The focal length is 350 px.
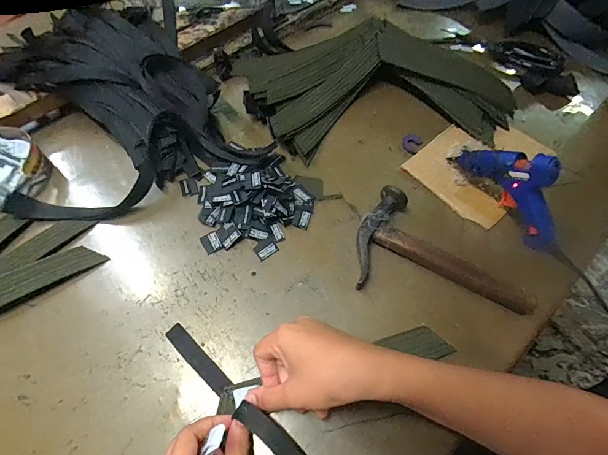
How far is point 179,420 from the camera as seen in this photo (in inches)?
11.98

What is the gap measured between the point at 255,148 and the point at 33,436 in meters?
0.364

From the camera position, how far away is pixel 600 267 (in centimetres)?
49.3

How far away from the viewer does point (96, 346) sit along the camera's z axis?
0.333 m

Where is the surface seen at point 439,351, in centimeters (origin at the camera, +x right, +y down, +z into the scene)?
(13.3, 12.2, 34.3)

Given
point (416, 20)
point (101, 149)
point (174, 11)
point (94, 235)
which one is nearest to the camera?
point (94, 235)

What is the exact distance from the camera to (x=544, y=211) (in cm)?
36.5

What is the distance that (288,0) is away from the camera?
0.611m

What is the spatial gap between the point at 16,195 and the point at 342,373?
0.403m

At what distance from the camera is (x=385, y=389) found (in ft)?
0.826

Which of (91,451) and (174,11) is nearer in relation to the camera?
(91,451)

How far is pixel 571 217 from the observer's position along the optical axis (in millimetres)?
491

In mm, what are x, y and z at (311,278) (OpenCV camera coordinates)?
(8, 54, 375)

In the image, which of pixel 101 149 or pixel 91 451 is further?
pixel 101 149

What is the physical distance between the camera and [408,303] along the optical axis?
36.5cm

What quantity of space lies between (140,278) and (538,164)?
41.9cm

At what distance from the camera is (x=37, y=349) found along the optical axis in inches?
13.02

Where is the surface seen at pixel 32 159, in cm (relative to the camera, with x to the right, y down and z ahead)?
(-31.4, -7.9, 40.4)

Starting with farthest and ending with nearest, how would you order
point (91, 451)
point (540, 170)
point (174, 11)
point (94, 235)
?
point (174, 11), point (94, 235), point (540, 170), point (91, 451)

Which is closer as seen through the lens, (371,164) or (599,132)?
(371,164)

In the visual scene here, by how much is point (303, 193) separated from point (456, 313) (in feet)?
0.696

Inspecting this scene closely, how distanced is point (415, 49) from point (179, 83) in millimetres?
326

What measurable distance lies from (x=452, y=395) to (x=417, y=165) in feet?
0.910
